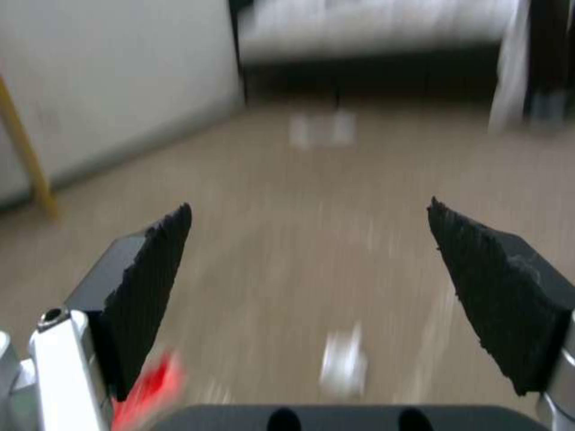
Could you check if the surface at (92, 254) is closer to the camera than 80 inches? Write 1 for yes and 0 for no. 1
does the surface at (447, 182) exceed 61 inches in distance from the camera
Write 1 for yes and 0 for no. 0
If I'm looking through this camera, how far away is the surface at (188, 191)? 1140 millimeters
